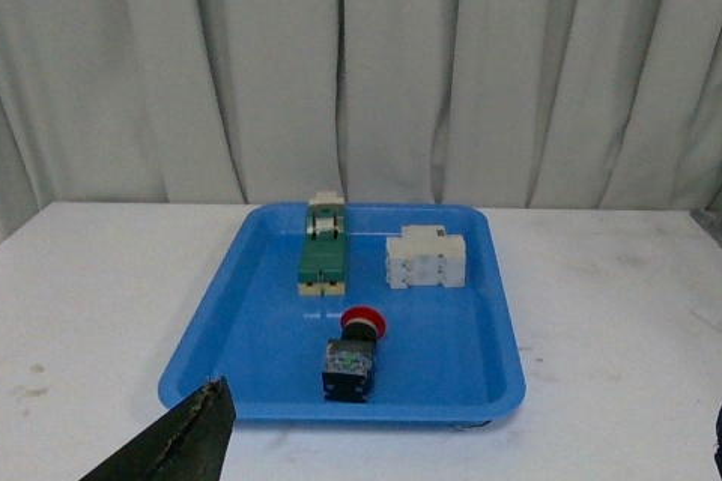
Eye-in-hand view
### How far ahead of your fingertips is the button, counting only the way the gripper faces, in meters? Round it. Just the number.
0.29

### How far are the tips of the gripper jaws from the blue tray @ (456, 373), in meters? Round it. Just the number.
0.40

### In image terms, is the button left of the end effector? Yes or no?
Yes

